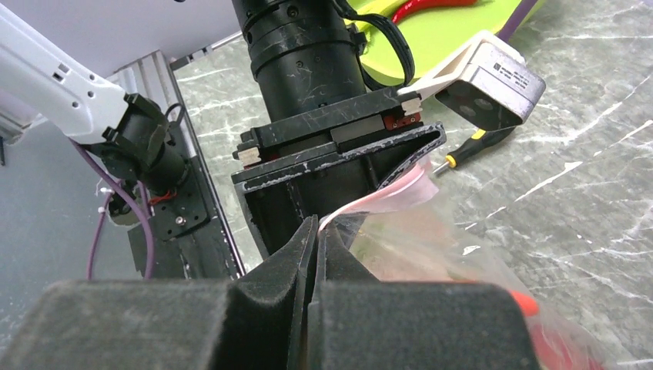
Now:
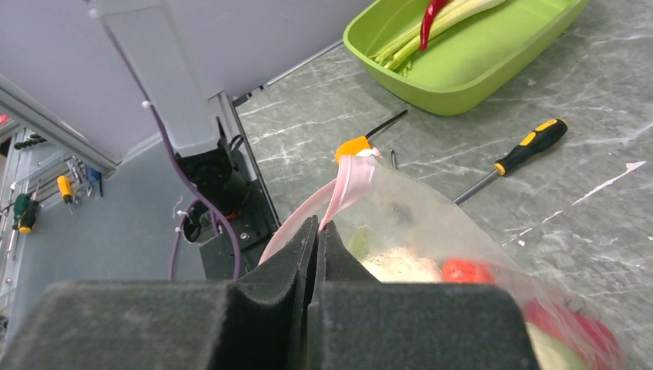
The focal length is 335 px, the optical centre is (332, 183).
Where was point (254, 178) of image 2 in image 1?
[193, 154]
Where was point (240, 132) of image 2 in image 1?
[178, 100]
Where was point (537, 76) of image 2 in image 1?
hidden
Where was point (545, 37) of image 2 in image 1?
[505, 28]
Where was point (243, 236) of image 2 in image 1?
[179, 220]
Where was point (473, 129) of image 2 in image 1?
[428, 117]
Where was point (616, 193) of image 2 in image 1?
[554, 192]
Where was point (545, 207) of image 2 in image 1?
[490, 202]
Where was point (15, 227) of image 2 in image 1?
out of view
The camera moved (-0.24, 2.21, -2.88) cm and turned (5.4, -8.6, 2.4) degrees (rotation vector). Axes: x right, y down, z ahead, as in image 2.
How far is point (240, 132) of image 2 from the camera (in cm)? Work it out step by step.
Match in image 1: (178, 100)
Lens distortion: small
Without the rotation = (178, 100) rotated by (-5.4, 8.6, -2.4) degrees = (235, 141)
Disparity in y = 141 - 132 = 9 px, too small to triangulate
Estimated depth ~ 65.7 cm
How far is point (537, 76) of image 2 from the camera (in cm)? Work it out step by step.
Match in image 1: hidden, so can't triangulate
Estimated depth ~ 49.8 cm
